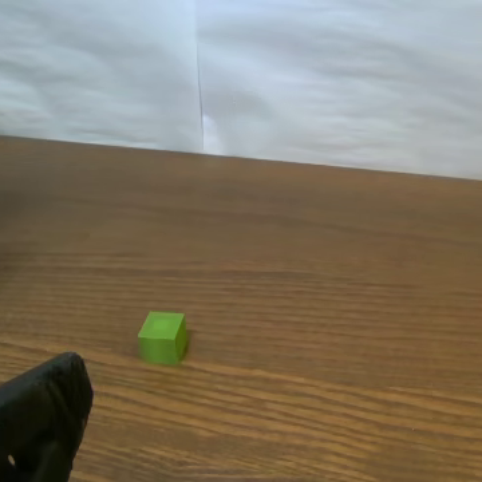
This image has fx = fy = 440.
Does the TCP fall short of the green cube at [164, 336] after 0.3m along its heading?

Nope.

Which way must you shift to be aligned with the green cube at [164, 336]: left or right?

Left.

